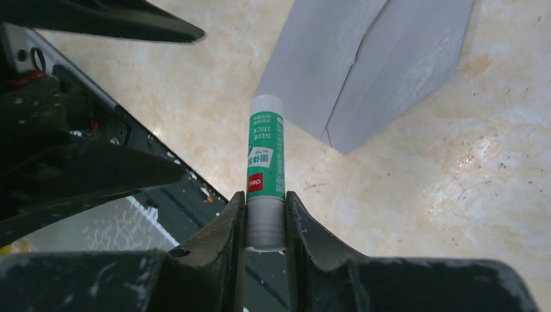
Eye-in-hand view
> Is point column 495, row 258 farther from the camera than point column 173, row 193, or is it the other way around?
Point column 173, row 193
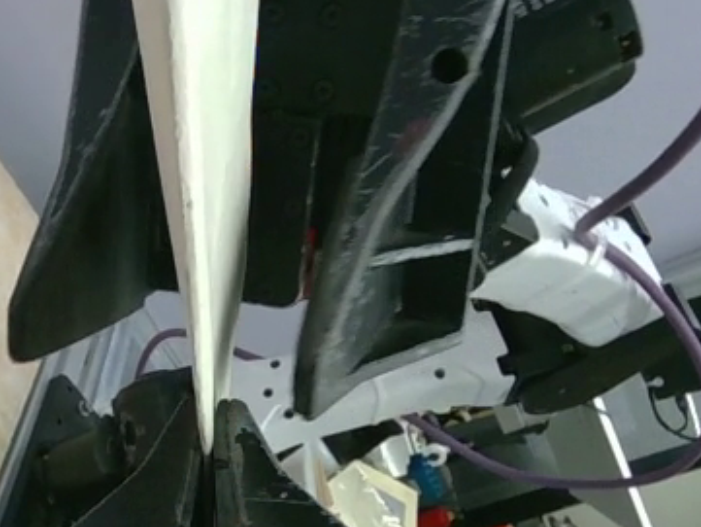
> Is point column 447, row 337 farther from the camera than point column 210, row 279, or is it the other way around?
Point column 447, row 337
